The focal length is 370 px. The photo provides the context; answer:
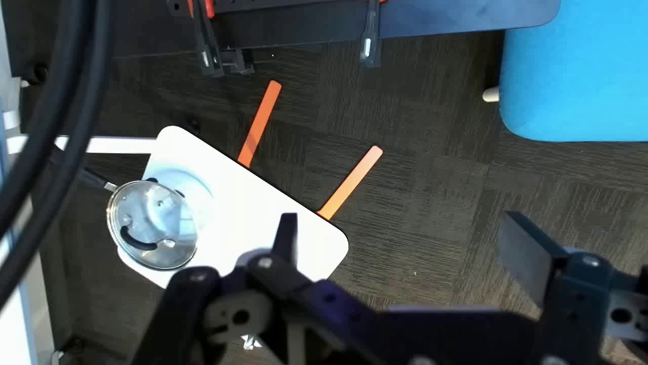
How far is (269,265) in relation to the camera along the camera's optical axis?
0.373 ft

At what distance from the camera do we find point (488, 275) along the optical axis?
148.5 cm

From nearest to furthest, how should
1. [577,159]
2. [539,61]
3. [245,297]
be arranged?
1. [245,297]
2. [539,61]
3. [577,159]

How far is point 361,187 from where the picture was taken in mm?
1449

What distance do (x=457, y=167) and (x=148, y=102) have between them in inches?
48.33

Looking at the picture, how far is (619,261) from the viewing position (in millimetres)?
1364

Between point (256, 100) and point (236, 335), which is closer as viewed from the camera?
point (236, 335)

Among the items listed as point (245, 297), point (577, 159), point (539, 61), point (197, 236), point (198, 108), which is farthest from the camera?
point (198, 108)

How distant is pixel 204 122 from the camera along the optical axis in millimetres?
1473

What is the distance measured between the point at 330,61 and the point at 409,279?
927mm

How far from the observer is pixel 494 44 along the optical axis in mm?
1192

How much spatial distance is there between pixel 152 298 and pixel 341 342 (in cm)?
209.6

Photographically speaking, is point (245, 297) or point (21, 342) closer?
point (245, 297)

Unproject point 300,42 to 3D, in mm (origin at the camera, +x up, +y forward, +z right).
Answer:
(228, 599, -43)

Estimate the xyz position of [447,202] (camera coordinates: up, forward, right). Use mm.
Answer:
(-69, 1407, 457)

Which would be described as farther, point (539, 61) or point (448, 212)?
point (448, 212)

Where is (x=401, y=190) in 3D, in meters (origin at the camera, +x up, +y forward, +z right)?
(-0.025, 1.424, 0.284)

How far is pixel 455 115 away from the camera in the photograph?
1291mm

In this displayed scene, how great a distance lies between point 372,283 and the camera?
1597mm

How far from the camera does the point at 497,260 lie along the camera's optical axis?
4.775ft

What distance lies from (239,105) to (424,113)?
0.690 m

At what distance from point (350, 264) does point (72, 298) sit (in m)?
1.555

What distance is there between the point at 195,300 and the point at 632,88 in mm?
964
